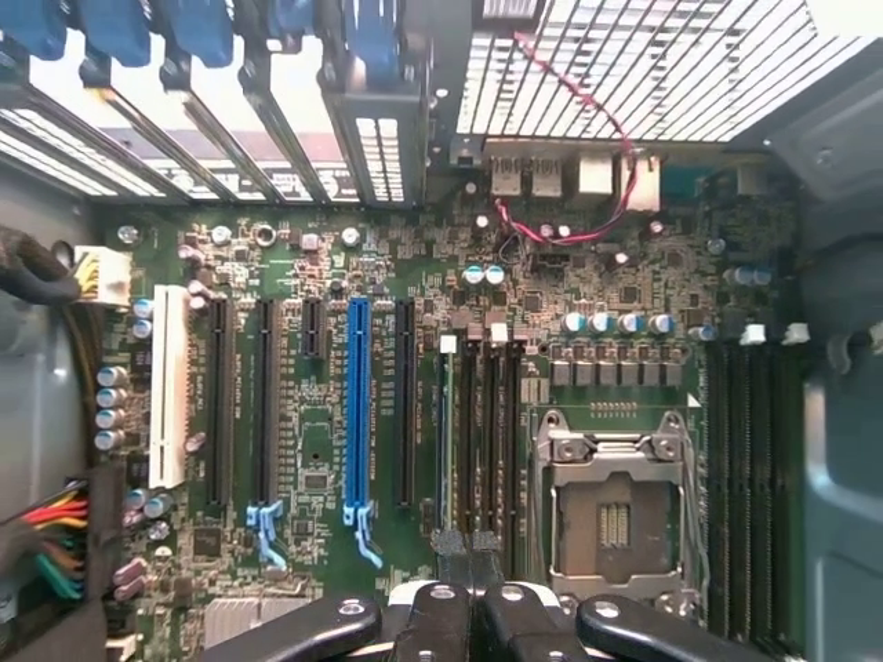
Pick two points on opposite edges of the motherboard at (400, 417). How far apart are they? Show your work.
Actual span ≈ 31.6 cm
Edges: (102, 428), (793, 403)
Apparent span = √((793 - 102)² + (428 - 403)²) = 691 px
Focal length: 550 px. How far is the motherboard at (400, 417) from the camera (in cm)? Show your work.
Depth = focal length × actual span / apparent span = 550 × 31.6 / 691 = 25.2 cm
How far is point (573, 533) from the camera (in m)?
0.247
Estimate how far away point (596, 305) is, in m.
0.254
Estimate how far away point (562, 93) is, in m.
0.182
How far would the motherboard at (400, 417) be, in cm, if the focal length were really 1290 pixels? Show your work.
Depth = focal length × actual span / apparent span = 1290 × 31.6 / 691 = 59.0 cm
